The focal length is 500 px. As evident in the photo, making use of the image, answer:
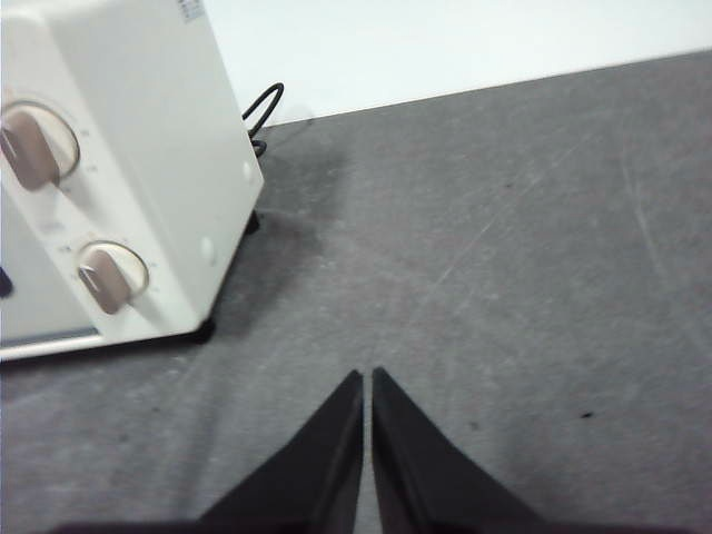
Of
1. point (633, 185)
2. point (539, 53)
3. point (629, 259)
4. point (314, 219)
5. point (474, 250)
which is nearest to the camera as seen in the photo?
point (629, 259)

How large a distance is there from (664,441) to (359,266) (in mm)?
221

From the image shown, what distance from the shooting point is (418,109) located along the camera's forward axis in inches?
25.33

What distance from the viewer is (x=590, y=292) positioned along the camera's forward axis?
0.995 ft

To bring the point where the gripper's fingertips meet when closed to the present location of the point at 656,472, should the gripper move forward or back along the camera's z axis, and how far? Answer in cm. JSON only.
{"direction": "forward", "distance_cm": 8.4}

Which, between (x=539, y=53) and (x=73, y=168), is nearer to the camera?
(x=73, y=168)

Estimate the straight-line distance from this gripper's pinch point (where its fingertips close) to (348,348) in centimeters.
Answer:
18.4

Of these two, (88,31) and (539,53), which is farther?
(539,53)

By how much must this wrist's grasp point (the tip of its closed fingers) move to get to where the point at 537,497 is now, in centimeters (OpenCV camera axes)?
(7.0, 6.6, 8.5)

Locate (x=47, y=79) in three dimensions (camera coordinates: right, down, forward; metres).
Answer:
(-0.139, -0.082, 0.221)

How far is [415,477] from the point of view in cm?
7.5

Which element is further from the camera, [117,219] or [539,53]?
[539,53]

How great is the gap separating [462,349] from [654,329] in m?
0.10

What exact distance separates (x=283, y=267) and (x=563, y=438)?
241 millimetres

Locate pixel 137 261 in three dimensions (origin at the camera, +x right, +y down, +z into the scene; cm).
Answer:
(-12.4, -0.2, 27.4)

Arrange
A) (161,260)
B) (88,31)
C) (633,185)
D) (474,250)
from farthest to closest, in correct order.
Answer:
(633,185) > (474,250) > (161,260) > (88,31)

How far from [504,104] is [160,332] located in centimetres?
47.2

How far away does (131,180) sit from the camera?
25.5 cm

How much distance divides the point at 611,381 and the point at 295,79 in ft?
1.83

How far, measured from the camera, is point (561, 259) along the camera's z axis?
13.17 inches

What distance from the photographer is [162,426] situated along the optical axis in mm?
283

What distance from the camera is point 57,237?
0.27m

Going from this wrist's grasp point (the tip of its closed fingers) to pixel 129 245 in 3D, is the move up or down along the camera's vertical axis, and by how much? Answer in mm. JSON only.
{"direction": "up", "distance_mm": 40}

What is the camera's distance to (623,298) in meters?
0.29

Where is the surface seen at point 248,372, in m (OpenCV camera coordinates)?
(-0.071, 0.065, 0.305)

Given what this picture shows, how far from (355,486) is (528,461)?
5.67 inches

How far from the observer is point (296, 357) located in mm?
307
